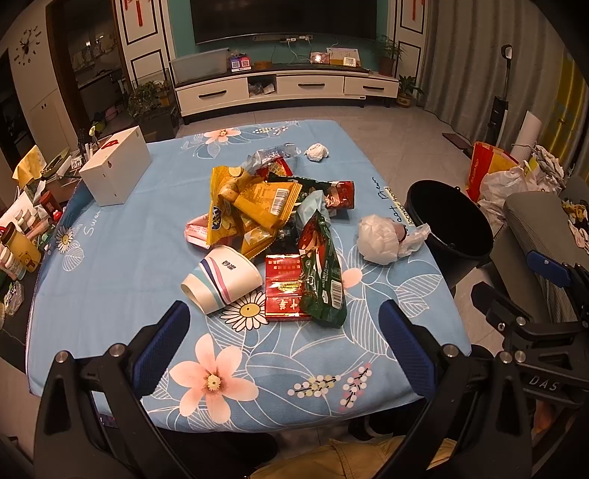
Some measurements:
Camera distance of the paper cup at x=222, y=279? 27.0 centimeters
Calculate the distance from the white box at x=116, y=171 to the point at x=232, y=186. 34.3 centimeters
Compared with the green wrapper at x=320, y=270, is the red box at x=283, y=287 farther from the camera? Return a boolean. true
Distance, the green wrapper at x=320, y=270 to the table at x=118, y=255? 36.6 centimeters
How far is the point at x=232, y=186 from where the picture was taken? 27.9 centimeters
